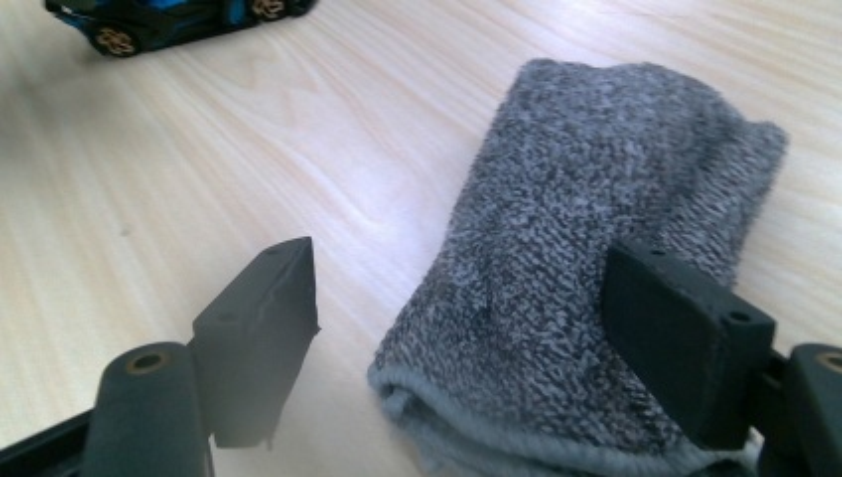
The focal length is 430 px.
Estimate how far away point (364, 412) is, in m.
0.140
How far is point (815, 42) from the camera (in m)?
0.191
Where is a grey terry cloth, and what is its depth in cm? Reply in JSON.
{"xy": [620, 156], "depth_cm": 12.8}
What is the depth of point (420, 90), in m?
0.210
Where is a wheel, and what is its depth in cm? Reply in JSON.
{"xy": [116, 42], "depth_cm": 24.8}
